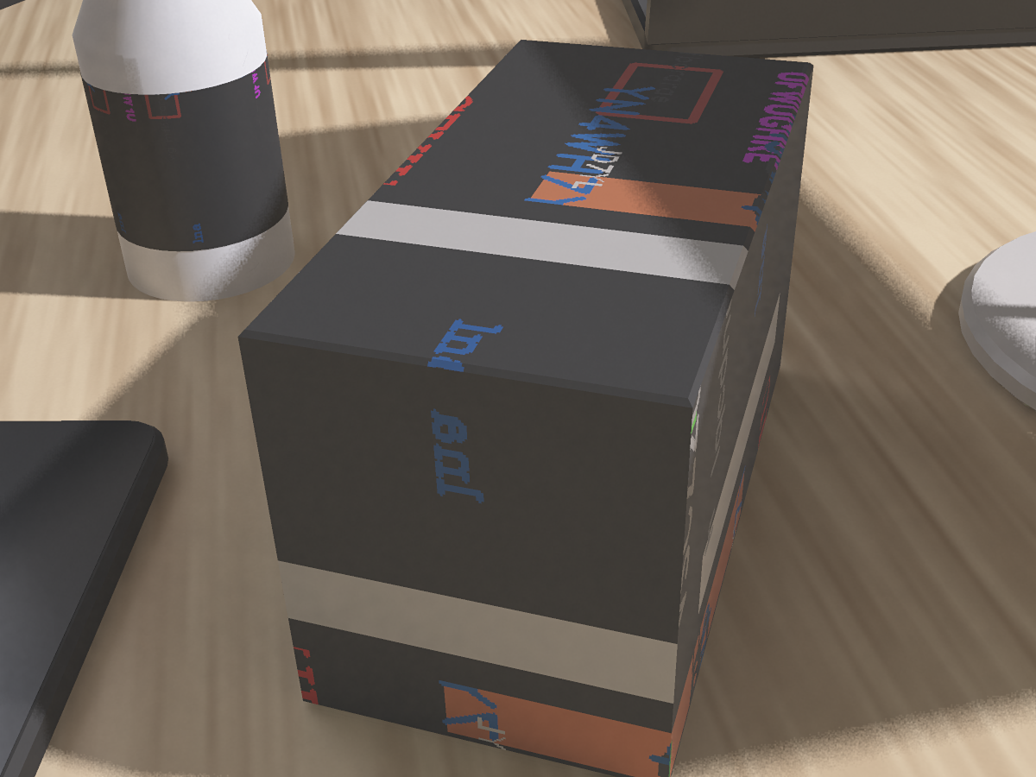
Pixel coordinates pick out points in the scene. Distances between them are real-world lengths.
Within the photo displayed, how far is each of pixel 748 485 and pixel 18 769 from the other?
0.147m

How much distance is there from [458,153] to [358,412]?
0.066 metres

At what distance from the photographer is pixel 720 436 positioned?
189mm

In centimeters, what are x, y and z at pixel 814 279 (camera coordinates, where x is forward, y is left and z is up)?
(32.9, -7.9, 2.9)

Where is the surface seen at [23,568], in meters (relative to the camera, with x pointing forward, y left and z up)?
(0.230, 0.092, -0.033)

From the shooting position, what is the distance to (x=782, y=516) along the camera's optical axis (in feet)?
0.819

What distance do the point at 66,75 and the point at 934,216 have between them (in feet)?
1.065

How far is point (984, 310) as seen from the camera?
299mm

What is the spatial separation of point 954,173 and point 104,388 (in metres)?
0.258

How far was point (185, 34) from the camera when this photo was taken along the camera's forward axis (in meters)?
0.292

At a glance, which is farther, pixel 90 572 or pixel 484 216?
pixel 90 572

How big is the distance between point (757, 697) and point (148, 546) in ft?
0.399

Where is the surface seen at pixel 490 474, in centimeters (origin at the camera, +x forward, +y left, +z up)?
(17.0, 0.4, -1.2)

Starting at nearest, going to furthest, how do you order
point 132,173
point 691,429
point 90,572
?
point 691,429, point 90,572, point 132,173

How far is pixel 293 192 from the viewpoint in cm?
38.3

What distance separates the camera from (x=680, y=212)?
197 millimetres

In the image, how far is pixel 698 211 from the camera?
197 millimetres

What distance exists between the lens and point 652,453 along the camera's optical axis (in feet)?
0.523

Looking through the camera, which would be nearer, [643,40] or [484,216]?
[484,216]

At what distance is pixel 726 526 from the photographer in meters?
0.222

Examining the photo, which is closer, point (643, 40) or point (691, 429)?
point (691, 429)

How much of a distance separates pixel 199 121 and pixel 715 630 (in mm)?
175

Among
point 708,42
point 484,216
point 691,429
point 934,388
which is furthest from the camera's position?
point 708,42
